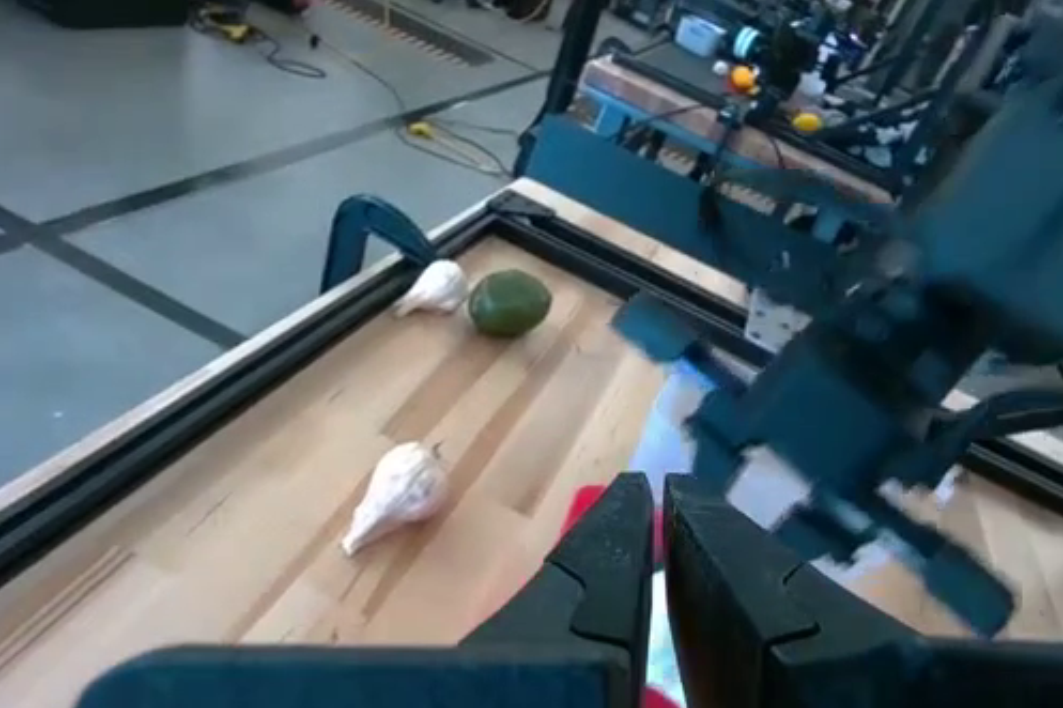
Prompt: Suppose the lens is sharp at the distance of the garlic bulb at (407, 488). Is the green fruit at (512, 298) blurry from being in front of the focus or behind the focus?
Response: behind the focus

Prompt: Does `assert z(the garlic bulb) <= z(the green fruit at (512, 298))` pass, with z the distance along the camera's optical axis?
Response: yes

